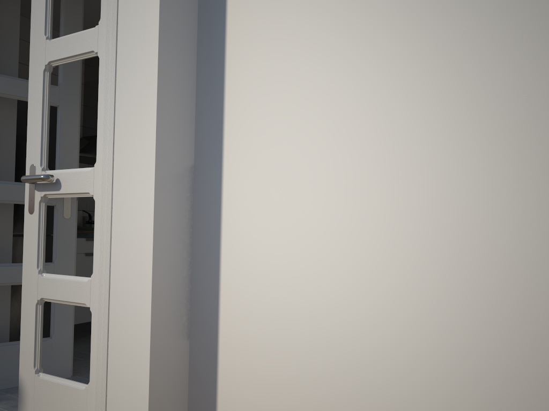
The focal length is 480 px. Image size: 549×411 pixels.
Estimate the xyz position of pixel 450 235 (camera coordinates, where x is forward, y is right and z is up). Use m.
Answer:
(1.35, 0.50, -0.03)

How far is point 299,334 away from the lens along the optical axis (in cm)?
158

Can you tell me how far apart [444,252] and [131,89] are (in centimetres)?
120

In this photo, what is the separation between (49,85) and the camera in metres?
2.06

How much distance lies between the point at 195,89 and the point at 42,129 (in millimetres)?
739

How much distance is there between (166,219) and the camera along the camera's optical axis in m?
1.69

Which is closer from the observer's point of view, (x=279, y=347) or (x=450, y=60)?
(x=450, y=60)

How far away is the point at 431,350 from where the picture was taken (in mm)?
1372

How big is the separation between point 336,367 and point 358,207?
51cm

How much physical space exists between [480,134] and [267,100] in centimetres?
71

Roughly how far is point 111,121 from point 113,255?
50cm

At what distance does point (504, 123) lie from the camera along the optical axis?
1295 mm

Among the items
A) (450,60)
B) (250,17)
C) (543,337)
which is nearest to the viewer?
(543,337)

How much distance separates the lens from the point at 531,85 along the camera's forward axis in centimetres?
127

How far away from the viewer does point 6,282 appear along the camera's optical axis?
253cm

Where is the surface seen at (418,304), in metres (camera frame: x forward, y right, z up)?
(1.39, 0.42, -0.24)

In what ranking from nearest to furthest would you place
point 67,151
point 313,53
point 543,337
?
point 543,337
point 313,53
point 67,151

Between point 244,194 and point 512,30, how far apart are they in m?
0.96

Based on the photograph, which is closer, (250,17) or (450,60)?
(450,60)

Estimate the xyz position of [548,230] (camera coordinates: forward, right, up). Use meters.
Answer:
(1.24, 0.71, -0.02)

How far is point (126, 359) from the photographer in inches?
66.1

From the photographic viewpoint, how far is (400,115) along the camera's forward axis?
1.44 m

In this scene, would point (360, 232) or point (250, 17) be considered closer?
point (360, 232)
